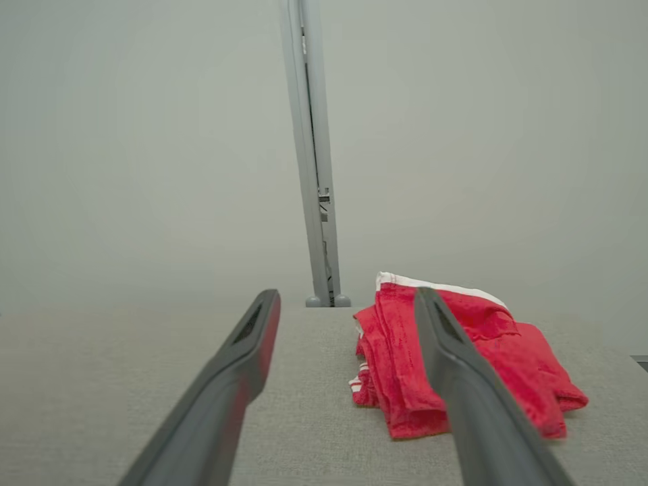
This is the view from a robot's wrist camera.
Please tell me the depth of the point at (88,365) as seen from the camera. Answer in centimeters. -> The camera is 41.9 cm from the point at (88,365).
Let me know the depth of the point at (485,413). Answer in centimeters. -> 6.1 cm from the camera.
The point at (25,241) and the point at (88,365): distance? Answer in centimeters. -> I get 68.7 cm.
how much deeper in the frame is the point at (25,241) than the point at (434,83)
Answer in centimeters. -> Something like 24.2 cm.
